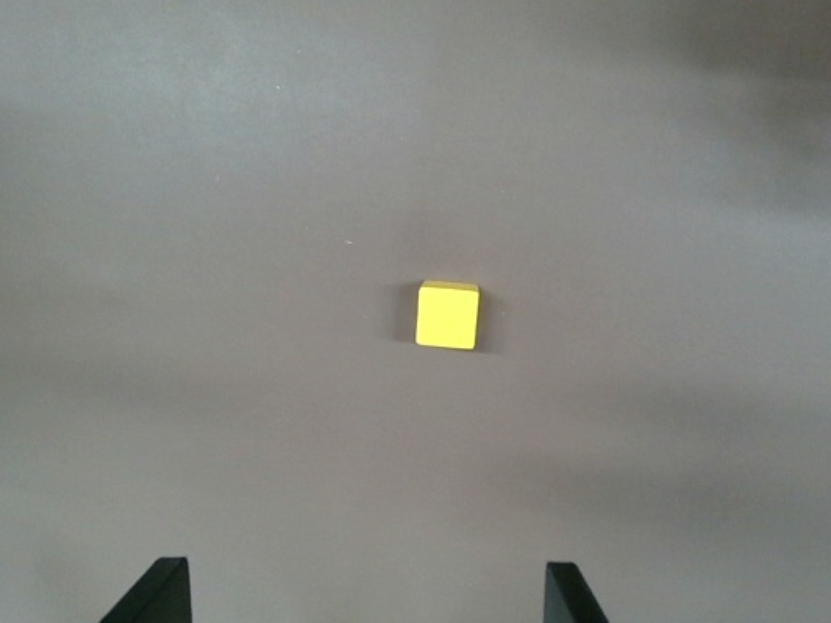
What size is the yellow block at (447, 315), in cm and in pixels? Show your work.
True size ~ 5.4 cm
Edge pixels: (445, 347), (450, 284)
Size in pixels = sqrt((450 - 445)**2 + (347 - 284)**2) = 63 px
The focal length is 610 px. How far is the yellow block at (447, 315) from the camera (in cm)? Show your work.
Distance = focal length * true size / size in pixels = 610 * 5.4 / 63 = 52.3 cm
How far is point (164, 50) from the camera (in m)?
0.525
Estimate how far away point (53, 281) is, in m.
0.589
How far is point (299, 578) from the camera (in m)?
0.647
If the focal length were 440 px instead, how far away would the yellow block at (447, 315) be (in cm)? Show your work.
Distance = focal length * true size / size in pixels = 440 * 5.4 / 63 = 37.7 cm
